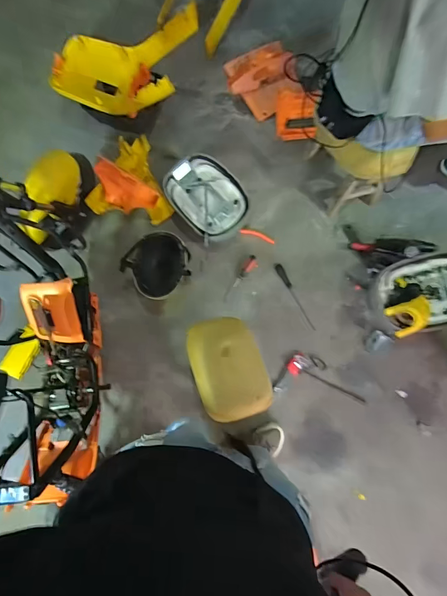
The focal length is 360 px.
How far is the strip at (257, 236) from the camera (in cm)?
147.1
